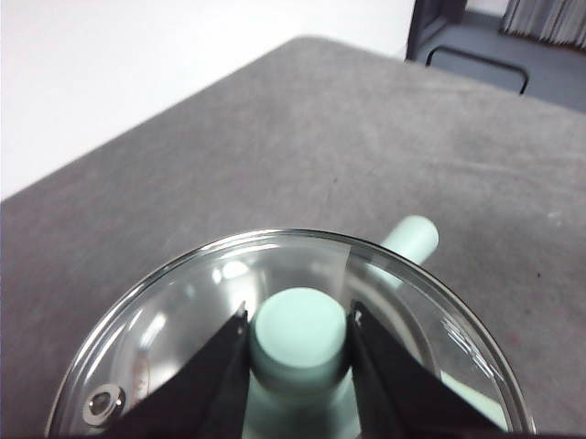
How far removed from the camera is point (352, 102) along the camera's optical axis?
2.129 feet

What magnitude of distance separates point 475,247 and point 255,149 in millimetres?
299

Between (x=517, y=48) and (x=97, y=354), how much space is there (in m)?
3.113

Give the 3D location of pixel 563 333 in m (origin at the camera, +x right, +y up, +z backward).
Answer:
(0.241, -0.104, -0.382)

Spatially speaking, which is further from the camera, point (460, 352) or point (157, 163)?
point (157, 163)

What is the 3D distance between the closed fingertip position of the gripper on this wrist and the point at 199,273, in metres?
0.076

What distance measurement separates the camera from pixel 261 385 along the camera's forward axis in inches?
4.58

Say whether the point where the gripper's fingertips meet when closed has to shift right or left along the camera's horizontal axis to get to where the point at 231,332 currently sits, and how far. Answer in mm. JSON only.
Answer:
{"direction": "left", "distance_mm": 18}

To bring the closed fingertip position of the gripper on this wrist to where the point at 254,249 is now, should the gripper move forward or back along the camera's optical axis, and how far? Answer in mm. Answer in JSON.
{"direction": "forward", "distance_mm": 73}

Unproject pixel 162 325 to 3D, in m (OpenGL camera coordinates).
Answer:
(-0.056, -0.043, -0.171)

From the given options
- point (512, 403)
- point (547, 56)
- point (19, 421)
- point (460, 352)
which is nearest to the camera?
point (512, 403)

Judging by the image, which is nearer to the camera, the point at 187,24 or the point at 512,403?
the point at 512,403

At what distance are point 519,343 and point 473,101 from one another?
425mm

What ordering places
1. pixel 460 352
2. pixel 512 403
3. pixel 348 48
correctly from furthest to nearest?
1. pixel 348 48
2. pixel 460 352
3. pixel 512 403

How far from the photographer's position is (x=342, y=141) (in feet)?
1.895

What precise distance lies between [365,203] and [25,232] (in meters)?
0.373

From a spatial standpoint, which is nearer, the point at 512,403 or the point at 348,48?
the point at 512,403

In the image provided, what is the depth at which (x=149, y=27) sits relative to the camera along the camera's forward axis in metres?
0.541

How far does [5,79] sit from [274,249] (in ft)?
1.317

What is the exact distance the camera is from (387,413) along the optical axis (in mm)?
74

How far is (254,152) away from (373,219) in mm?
188

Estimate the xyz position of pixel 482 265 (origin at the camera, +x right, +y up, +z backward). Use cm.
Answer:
(18.9, -4.8, -43.4)

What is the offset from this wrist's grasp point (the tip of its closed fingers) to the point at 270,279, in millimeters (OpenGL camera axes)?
(-15, 2, -70)

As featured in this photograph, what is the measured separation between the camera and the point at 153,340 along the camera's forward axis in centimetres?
16.6

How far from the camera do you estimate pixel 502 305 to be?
1.318ft

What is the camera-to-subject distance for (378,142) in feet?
1.900

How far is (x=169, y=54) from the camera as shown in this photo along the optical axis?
23.04 inches
